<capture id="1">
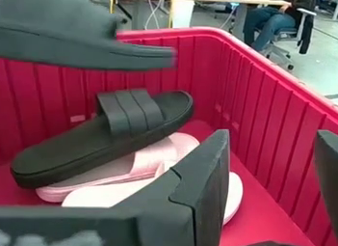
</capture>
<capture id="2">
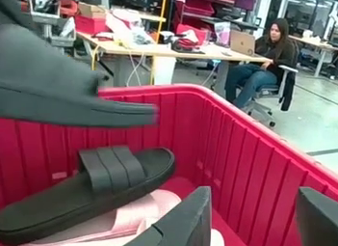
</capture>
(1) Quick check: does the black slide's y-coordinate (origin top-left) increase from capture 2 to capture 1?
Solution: No.
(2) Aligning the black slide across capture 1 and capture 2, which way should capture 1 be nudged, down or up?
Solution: Down.
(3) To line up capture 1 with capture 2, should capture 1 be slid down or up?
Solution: Down.
